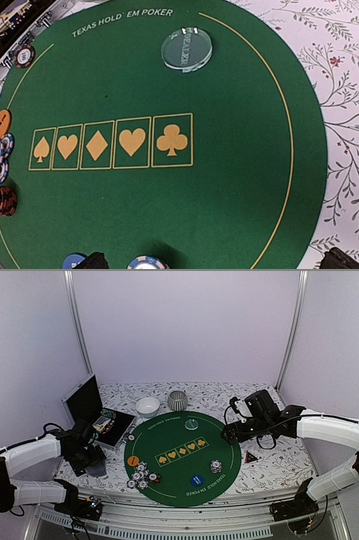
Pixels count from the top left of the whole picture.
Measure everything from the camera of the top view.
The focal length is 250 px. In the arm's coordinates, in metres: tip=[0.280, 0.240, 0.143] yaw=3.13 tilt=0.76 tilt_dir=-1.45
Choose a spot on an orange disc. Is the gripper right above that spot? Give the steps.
Orange disc: at (1, 124)
Going straight down, the gripper lands at: (233, 239)
Gap right in the picture ≈ -0.347 m
Gap up in the picture ≈ 0.140 m
Picture right, in the arm's axes = (cos(yaw), sin(yaw)) = (cos(3.13), sin(3.13)) = (-1.000, 0.012)
Picture up, in the arm's axes = (-sin(yaw), cos(yaw)) = (-0.012, -1.000)
Move = gap right · picture right + gap up · picture up = -0.347 · (-1.000, 0.012) + 0.140 · (-0.012, -1.000) = (0.345, -0.144) m
Target = tip + move = (0.280, 0.240) + (0.345, -0.144) = (0.625, 0.096) m
Length of the move = √(0.345² + (-0.144)²) = 0.374 m
Lined up (within 0.02 m)? 0.374 ≥ 0.02, so no
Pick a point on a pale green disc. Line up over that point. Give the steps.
Pale green disc: at (186, 50)
Going straight down, the gripper lands at: (233, 239)
Gap right in the picture ≈ -0.044 m
Gap up in the picture ≈ 0.203 m
Picture right, in the arm's axes = (cos(yaw), sin(yaw)) = (cos(3.13), sin(3.13)) = (-1.000, 0.012)
Picture up, in the arm's axes = (-sin(yaw), cos(yaw)) = (-0.012, -1.000)
Move = gap right · picture right + gap up · picture up = -0.044 · (-1.000, 0.012) + 0.203 · (-0.012, -1.000) = (0.042, -0.204) m
Target = tip + move = (0.280, 0.240) + (0.042, -0.204) = (0.322, 0.036) m
Length of the move = √(0.042² + (-0.204)²) = 0.208 m
Lined up already (within 0.02 m)? 0.208 ≥ 0.02, so no
